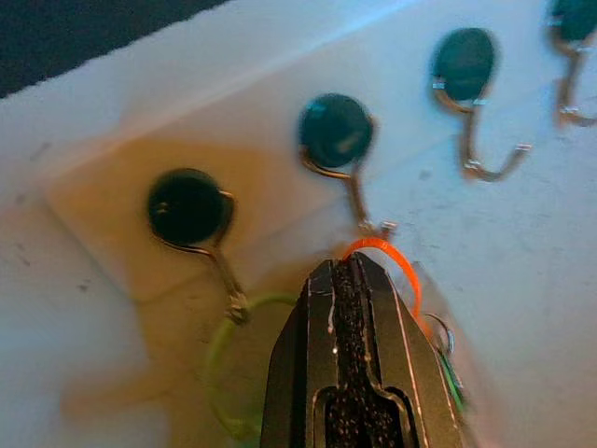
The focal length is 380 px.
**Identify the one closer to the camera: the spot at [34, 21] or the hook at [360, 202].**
the spot at [34, 21]

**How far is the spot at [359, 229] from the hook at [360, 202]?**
approx. 9 mm

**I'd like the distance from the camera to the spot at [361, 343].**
approx. 73 mm

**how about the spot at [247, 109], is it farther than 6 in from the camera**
no

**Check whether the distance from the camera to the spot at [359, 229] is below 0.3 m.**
yes

